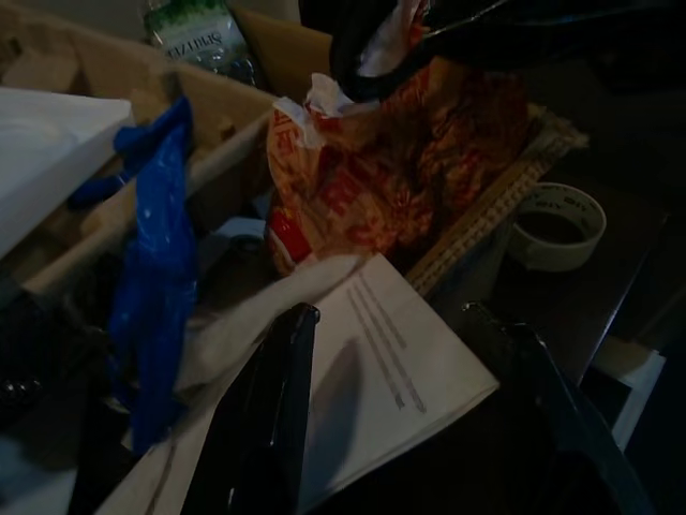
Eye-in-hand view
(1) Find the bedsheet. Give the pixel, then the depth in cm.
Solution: Bedsheet not visible
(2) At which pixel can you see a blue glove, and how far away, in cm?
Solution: x=161, y=279, 14.9 centimetres
